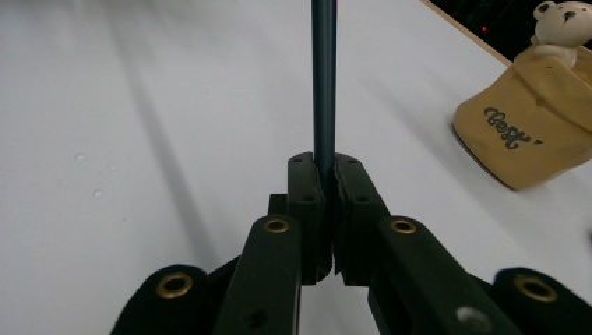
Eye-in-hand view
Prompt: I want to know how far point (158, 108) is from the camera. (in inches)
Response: approximately 6.7 in

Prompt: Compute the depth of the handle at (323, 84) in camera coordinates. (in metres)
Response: approximately 0.082 m

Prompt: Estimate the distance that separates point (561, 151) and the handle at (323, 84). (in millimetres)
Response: approximately 184 mm

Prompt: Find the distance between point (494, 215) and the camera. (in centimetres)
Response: approximately 19.3 cm

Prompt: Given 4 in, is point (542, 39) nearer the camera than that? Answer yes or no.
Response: no

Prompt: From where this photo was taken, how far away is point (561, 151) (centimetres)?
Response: approximately 18.2 cm

